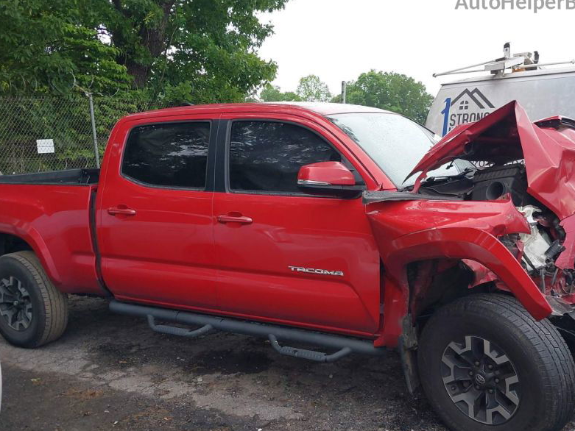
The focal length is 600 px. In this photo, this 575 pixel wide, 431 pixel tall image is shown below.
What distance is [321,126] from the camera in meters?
3.92

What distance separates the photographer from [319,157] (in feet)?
12.8

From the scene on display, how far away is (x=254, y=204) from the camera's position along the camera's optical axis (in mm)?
4011

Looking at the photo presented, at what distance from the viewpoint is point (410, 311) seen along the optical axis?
352 cm

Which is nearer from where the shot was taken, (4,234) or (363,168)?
(363,168)

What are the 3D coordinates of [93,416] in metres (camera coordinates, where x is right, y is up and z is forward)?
(-1.26, -1.30, 3.85)

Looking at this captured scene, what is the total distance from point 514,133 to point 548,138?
0.38 meters

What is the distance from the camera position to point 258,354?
191 inches

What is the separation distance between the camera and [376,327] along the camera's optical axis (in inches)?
143

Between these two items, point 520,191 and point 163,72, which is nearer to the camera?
point 520,191

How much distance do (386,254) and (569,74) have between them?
4.68 m

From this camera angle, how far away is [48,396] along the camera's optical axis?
4185 mm

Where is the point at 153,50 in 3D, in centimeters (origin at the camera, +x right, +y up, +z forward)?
(-318, 392, 1457)

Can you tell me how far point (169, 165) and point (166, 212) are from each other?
382 mm

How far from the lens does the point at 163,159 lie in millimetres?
4574

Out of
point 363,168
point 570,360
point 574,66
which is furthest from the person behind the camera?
point 574,66

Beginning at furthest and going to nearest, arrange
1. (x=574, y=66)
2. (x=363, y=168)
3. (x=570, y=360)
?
(x=574, y=66), (x=363, y=168), (x=570, y=360)

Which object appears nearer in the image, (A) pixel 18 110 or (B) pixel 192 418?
(B) pixel 192 418

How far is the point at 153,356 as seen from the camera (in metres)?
4.91

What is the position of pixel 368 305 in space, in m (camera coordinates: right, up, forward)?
(0.49, -0.54, 3.60)

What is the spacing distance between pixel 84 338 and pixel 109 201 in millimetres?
1475

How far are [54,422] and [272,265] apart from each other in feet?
5.60

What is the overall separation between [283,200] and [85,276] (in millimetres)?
1943
